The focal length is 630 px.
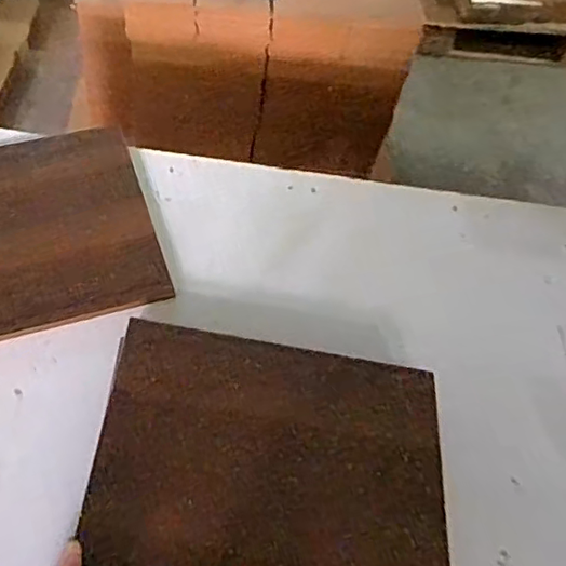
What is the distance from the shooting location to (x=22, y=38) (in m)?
2.14

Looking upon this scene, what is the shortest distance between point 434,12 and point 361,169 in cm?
135.3

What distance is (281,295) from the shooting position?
818mm

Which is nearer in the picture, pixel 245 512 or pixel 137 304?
pixel 245 512

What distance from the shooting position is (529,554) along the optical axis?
745 mm

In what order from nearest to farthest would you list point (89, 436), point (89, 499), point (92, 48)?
point (89, 499) < point (89, 436) < point (92, 48)

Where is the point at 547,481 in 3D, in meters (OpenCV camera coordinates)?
(0.271, 0.200, 0.785)

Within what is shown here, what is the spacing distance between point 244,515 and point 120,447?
137mm

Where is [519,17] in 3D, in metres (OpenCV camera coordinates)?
(0.925, -1.059, 2.538)

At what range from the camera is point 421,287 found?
839 mm

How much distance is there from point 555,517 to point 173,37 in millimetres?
1153

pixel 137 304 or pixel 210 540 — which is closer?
pixel 210 540

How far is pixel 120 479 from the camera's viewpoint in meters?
0.65

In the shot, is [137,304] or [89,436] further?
[137,304]

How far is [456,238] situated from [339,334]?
0.759 feet

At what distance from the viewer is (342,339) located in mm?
821

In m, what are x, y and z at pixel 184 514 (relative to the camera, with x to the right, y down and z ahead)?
(-0.102, 0.220, 0.658)

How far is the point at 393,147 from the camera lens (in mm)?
2268

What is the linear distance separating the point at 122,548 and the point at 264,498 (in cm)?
14.4

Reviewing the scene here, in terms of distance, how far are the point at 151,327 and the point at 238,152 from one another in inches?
39.24

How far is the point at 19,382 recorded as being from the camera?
727mm

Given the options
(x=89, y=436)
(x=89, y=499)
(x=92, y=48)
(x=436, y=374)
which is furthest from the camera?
(x=92, y=48)

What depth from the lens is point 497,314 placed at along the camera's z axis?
853mm
